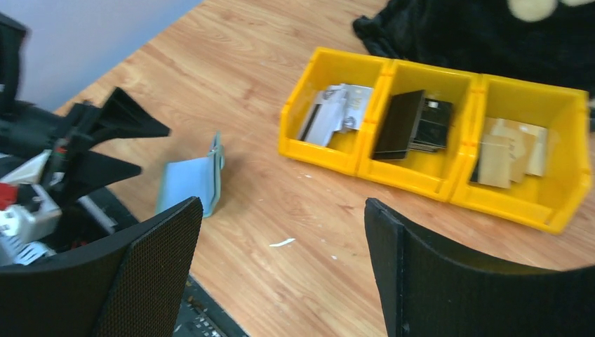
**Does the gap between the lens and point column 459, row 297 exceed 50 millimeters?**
Yep.

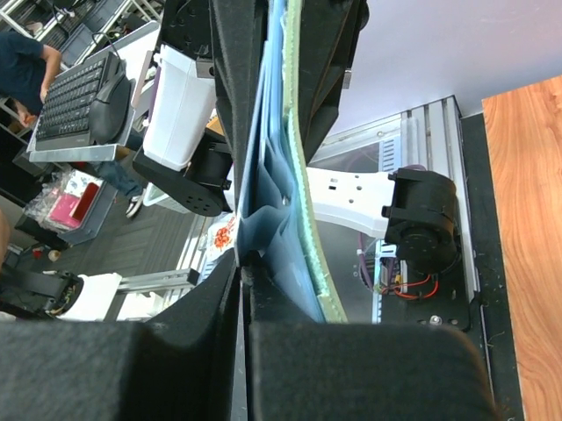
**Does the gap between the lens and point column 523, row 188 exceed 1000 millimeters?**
Nope.

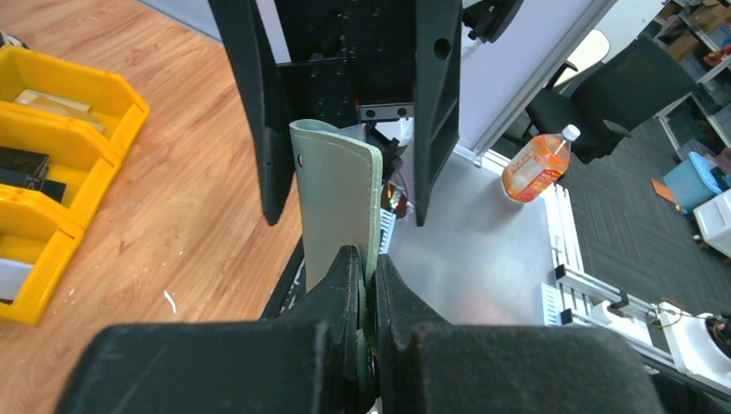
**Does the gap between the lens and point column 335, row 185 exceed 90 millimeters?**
Yep.

